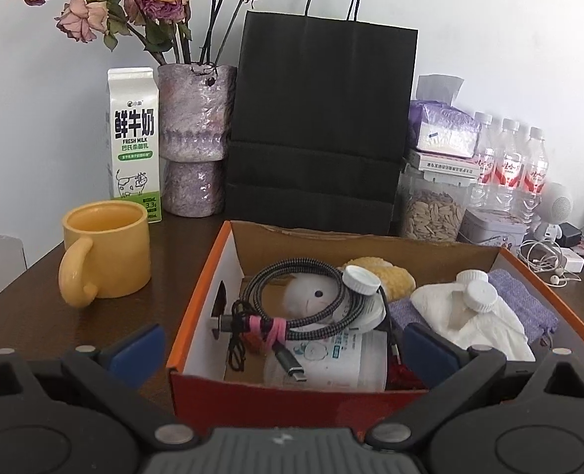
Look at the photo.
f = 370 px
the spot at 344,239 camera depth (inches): 15
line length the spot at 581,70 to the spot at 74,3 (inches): 36
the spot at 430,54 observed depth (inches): 22
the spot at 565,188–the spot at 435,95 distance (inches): 14
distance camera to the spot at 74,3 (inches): 13
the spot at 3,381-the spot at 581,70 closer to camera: spot at 3,381
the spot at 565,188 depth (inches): 23
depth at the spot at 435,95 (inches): 20
